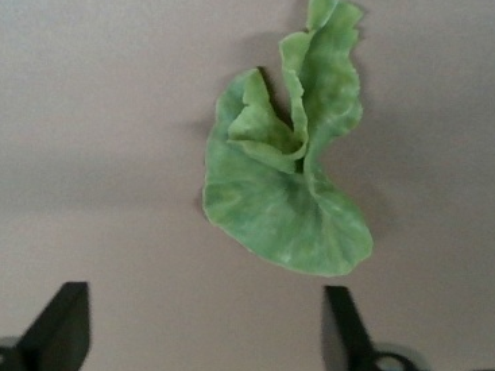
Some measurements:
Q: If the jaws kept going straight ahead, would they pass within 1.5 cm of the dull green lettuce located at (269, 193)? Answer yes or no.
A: no
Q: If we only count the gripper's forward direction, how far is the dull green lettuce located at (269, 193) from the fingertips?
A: 11.1 cm
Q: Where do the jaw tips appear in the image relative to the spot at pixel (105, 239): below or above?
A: below
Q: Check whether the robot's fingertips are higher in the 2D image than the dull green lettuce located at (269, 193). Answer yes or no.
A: no
